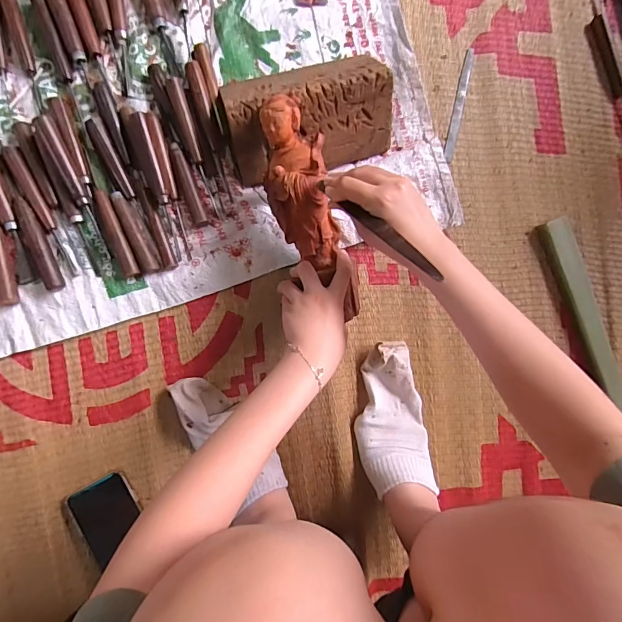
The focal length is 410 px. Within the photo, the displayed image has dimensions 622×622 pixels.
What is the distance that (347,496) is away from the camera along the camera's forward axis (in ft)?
1.828

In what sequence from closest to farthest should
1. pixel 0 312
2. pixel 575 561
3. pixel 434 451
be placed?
pixel 575 561
pixel 0 312
pixel 434 451

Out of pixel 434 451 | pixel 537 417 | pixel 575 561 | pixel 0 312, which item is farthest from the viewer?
pixel 434 451

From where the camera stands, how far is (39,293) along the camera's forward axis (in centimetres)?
51.2

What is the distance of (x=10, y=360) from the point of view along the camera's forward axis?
512mm

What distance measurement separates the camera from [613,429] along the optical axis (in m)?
0.301

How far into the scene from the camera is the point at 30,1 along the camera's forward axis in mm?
494

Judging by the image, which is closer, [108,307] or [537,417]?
[537,417]

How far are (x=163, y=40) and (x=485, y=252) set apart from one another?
519 millimetres

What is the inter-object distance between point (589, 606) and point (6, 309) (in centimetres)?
61.1

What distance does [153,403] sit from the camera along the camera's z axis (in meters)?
0.532

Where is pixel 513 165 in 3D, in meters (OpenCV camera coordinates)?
(0.293, -0.211, 0.587)

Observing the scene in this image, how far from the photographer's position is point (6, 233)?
0.500m

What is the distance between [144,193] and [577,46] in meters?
0.652

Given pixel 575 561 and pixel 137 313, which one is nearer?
pixel 575 561

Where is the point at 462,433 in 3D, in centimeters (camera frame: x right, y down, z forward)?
(22.0, 17.8, 59.0)

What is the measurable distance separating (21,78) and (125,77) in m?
0.124

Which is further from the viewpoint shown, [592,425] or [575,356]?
[575,356]

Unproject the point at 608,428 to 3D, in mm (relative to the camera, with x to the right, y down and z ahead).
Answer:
(222, 87, 302)

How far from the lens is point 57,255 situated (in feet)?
1.685

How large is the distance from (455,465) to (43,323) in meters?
0.594

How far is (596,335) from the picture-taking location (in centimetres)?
59.1

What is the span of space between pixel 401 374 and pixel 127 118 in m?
0.477
